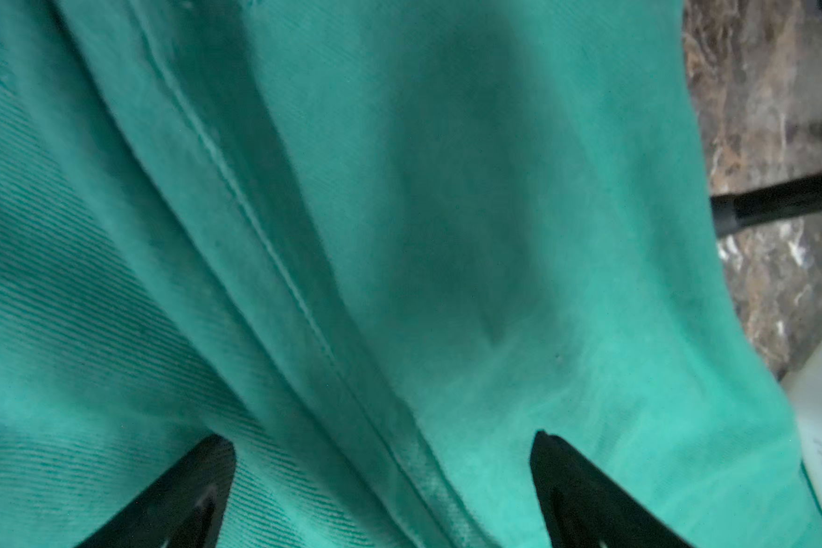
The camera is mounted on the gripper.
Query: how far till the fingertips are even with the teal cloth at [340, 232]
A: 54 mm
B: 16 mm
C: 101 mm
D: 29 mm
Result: D: 29 mm
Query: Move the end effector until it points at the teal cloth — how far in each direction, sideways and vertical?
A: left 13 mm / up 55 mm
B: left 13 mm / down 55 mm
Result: A: left 13 mm / up 55 mm
